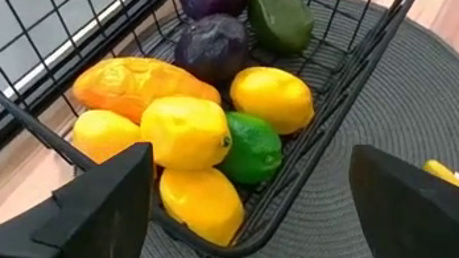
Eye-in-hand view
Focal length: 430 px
gap fingertips the avocado: 298 millimeters
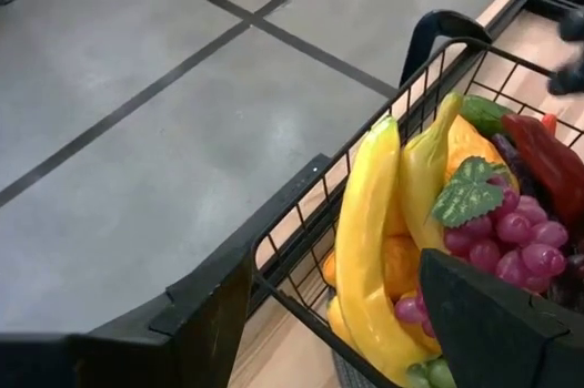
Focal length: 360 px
gap fingertips the red pepper: 228 millimeters
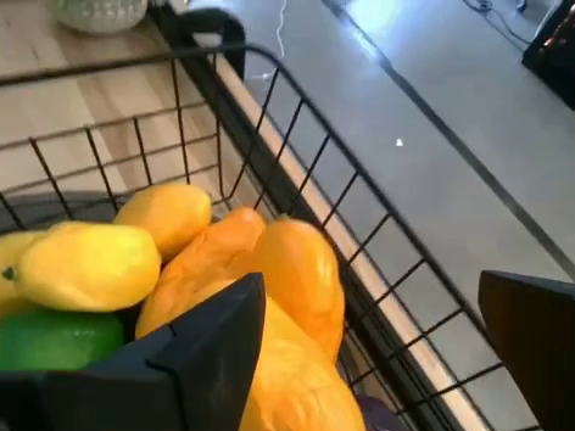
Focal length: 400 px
gap fingertips the mangoes: 112 millimeters
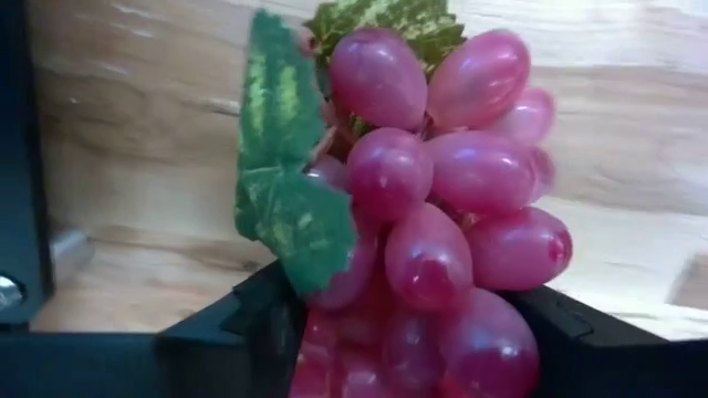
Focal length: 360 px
gap fingertips the green leaf near <282, 210>: 50 millimeters
